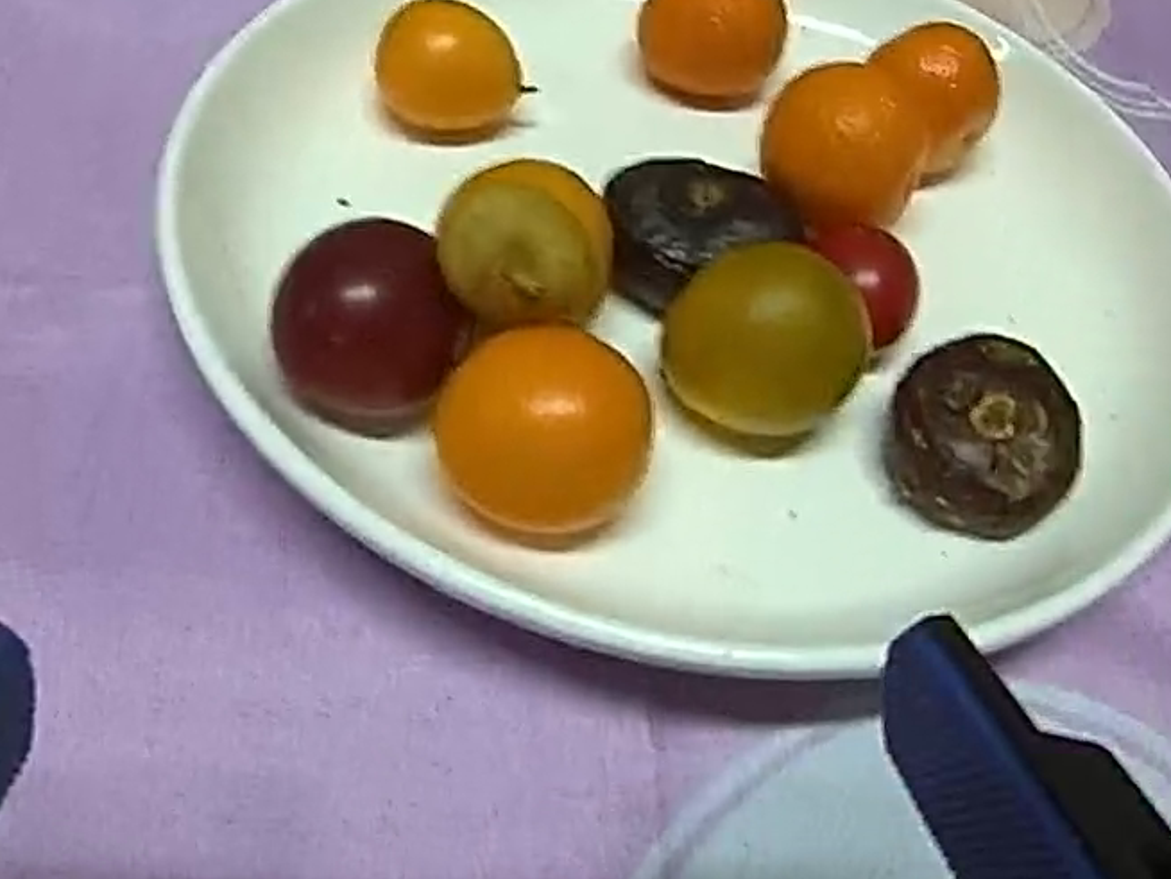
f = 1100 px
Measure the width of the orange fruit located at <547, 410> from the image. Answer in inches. 1.5
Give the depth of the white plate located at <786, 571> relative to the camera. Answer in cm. 20.0
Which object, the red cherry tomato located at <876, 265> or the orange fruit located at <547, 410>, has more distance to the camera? red cherry tomato
